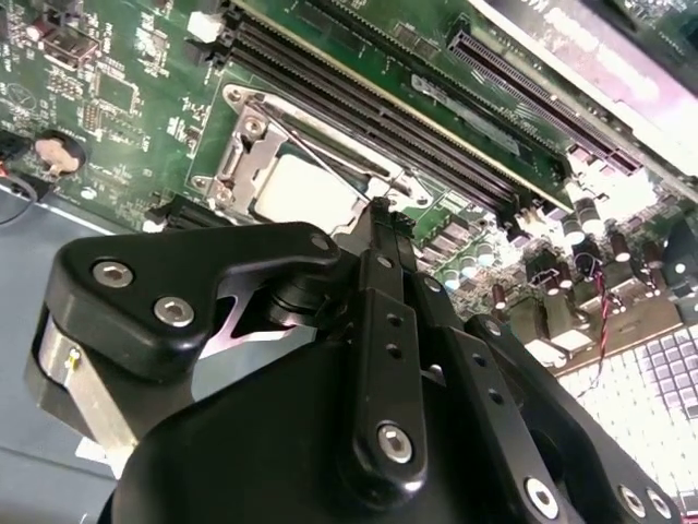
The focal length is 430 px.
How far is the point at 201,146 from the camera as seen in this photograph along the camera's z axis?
0.199m

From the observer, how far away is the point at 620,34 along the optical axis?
0.079m

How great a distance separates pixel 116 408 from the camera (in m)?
0.066

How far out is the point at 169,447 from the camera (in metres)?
0.055

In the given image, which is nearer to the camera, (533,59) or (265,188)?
(533,59)

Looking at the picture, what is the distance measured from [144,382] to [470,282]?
0.198m

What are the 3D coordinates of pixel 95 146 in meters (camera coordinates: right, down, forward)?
(-0.123, -0.055, 0.209)

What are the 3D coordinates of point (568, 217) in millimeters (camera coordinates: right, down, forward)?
(102, -19, 197)

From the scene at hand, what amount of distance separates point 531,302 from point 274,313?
18.0 centimetres

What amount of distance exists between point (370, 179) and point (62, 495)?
18.4cm

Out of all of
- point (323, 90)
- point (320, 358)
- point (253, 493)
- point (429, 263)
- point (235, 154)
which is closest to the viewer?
point (253, 493)

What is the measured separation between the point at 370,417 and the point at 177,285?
4.1 cm

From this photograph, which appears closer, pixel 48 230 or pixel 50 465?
pixel 50 465

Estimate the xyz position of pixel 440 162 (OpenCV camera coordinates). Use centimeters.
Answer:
(4.0, -4.2, 18.5)

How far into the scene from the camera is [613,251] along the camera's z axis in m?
0.199

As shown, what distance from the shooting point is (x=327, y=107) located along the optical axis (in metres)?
0.171

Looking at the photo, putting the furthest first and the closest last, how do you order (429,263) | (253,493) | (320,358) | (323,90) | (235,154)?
(429,263), (235,154), (323,90), (320,358), (253,493)

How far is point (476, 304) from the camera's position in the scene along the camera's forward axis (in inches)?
10.02

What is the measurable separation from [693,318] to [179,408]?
0.210 meters

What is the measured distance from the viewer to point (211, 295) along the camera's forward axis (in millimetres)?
80

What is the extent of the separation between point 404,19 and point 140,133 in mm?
128

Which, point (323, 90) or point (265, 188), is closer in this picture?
point (323, 90)

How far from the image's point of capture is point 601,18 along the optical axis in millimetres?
77
